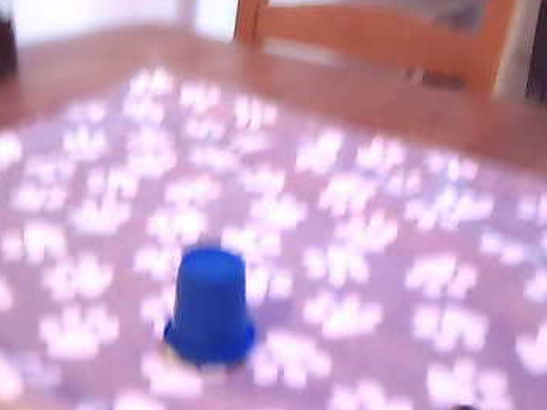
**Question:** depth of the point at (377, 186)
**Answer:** From the viewpoint of this photo, the point at (377, 186) is 0.428 m away.

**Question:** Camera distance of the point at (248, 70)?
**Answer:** The estimated depth of the point at (248, 70) from the camera is 0.663 m.

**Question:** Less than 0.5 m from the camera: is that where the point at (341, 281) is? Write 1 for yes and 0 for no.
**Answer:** 1

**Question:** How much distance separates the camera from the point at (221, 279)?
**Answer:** In camera coordinates, the point at (221, 279) has a depth of 0.257 m.

